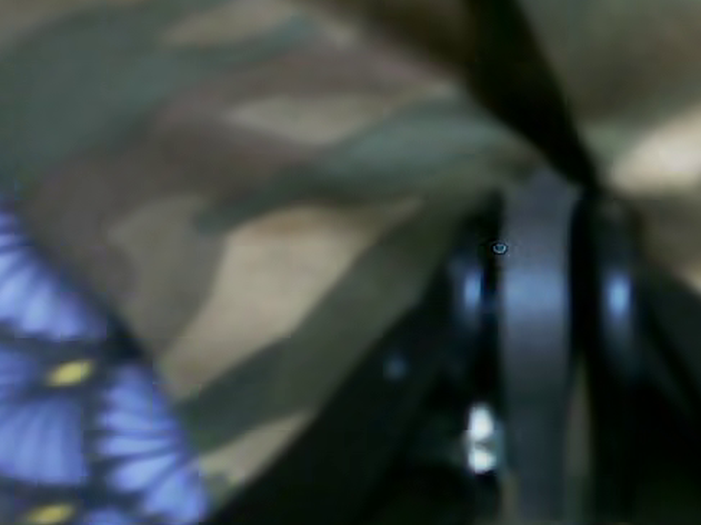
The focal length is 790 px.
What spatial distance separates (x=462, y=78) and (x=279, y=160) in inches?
1.11

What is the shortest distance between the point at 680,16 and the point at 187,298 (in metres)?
0.080

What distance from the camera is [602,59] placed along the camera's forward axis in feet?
0.328

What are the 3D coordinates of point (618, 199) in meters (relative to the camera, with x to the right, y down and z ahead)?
(0.036, -0.009, 0.104)

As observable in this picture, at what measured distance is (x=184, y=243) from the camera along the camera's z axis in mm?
125

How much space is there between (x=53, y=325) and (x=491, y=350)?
0.235 ft

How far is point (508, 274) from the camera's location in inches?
3.60

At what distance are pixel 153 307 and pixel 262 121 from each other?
3.2cm

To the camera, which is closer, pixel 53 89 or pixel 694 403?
pixel 694 403

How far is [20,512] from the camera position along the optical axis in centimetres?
13.8

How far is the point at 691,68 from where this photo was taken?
0.318ft

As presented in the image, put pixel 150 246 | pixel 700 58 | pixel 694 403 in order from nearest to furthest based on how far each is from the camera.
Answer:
pixel 694 403 → pixel 700 58 → pixel 150 246

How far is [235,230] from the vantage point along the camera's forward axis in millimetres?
124

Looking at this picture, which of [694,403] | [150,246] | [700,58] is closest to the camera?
[694,403]

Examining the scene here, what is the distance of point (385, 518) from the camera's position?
0.231 feet

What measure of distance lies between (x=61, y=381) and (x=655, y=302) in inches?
3.64

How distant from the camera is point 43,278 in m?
0.134

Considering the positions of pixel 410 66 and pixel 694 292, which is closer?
pixel 694 292

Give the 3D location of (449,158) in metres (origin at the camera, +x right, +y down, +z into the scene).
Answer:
(0.014, -0.015, 0.113)

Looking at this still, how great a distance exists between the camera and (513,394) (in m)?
0.093

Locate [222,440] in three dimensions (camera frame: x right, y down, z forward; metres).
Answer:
(-0.018, 0.027, 0.126)

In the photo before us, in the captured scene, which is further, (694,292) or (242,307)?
(242,307)

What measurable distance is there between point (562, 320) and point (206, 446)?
62mm
